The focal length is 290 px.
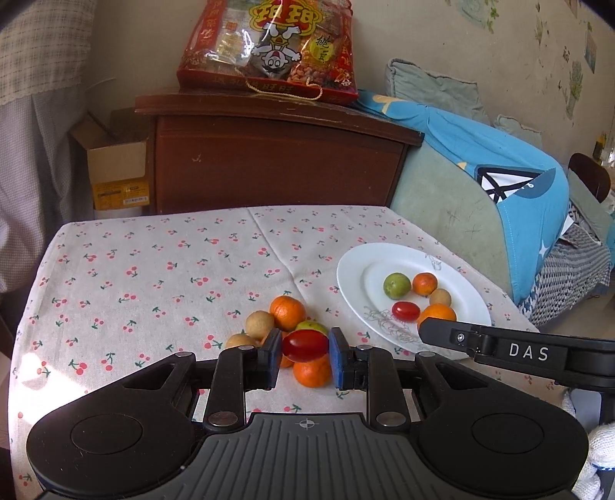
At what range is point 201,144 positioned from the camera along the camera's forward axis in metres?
0.363

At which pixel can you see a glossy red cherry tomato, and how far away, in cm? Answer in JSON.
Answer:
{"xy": [306, 345], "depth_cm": 13.7}

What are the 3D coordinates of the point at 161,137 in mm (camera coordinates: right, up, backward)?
(-206, 179, -335)

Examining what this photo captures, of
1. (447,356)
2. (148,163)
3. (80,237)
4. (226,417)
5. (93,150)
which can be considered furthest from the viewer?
(93,150)

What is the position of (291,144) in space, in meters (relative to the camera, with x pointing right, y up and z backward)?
(-0.026, 0.187, -0.415)

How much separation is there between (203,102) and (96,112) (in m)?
0.517

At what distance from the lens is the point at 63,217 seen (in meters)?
0.367

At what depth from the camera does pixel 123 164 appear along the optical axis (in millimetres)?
425

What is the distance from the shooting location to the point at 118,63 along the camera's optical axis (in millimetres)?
479

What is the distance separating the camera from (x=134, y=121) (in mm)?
598

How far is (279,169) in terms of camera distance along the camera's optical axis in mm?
433

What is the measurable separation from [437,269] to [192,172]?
0.381 meters

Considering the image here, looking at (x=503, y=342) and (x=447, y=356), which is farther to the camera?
(x=447, y=356)

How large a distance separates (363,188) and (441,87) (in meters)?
0.603

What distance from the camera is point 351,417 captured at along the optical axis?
6.2cm

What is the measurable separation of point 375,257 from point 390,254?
2.9 cm

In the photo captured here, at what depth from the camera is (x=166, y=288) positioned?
0.852 feet

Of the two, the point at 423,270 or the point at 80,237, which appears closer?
the point at 80,237

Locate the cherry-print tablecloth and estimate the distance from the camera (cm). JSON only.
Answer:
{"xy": [154, 269], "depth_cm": 27.5}
